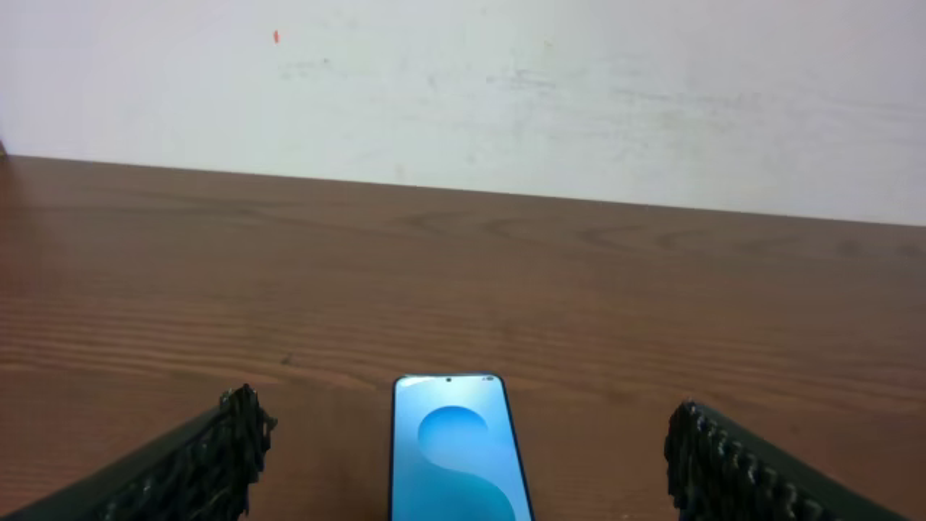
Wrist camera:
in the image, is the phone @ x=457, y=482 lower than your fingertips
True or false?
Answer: True
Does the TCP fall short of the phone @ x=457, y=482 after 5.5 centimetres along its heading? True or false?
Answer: True
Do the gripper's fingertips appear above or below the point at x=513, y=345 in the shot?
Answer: Below
